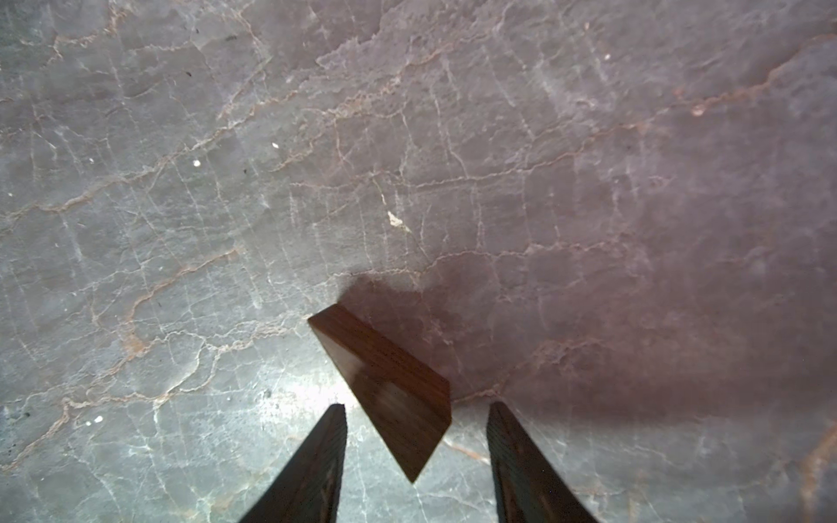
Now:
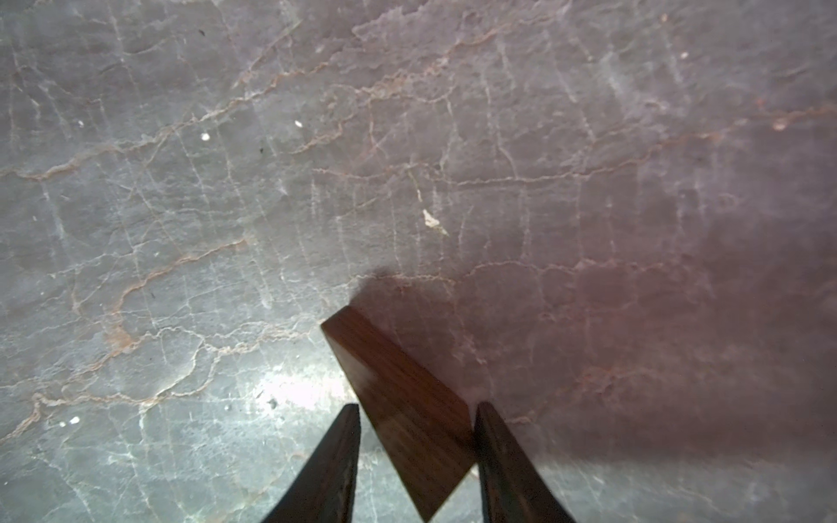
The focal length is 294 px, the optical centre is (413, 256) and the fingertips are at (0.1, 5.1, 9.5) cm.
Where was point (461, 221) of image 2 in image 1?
[422, 219]
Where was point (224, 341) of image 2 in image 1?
[223, 340]
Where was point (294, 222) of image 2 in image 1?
[276, 231]
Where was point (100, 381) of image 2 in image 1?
[119, 383]
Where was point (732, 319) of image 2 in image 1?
[670, 288]
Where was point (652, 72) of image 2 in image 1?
[580, 74]
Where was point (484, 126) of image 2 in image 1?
[436, 134]
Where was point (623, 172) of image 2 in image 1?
[561, 164]
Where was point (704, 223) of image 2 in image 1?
[637, 204]
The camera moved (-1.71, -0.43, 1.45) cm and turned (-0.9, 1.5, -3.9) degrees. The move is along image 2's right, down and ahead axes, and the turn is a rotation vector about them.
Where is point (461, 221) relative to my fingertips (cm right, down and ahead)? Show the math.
In image 1: (422, 219)
Lens distortion: small
Corrected for the turn = (422, 219) rotated by (0.9, -1.5, 3.9) degrees = (417, 215)
Disparity in x = 417 - 461 = -44 px
Pixels from centre = 417 - 413 = 4 px
Depth = (focal length × move right - pixels from centre × move ahead) / disparity = (294 × (-1.71) - 4 × 1.45) / (-44) = (-502.74 - 5.8) / (-44) = -508.54 / (-44) = 11.6 cm
Right of the camera = (x - centre x) × depth / focal length = (461 - 413) × 11.6 / 294 = 1.9 cm
Down from the camera = (y - centre y) × depth / focal length = (221 - 256) × 11.6 / 294 = -1.4 cm
From the fingertips = (right, down, depth) - fingertips = (1.9, -1.4, 11.6) - (0.1, 5.1, 9.5) = (1.8, -6.5, 2.1) cm
Would closing now pinch that exact spot? no
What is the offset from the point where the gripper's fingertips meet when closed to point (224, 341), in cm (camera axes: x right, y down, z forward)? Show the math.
In image 1: (223, 340)
Lens distortion: small
Corrected for the turn = (223, 340) rotated by (0.9, -1.5, 3.9) degrees = (207, 323)
Disparity in y = 323 - 341 = -18 px
Pixels from centre = 323 - 256 = 67 px
Depth = (focal length × move down - pixels from centre × move ahead) / disparity = (294 × (-0.43) - 67 × 1.45) / (-18) = (-126.42 - 97.15) / (-18) = -223.57 / (-18) = 12.4 cm
Right of the camera ≈ -8.0 cm
Down from the camera ≈ 3.4 cm
From the fingertips = (right, down, depth) - fingertips = (-8.0, 3.4, 12.4) - (0.1, 5.1, 9.5) = (-8.1, -1.7, 2.9) cm
Would closing now pinch that exact spot? no
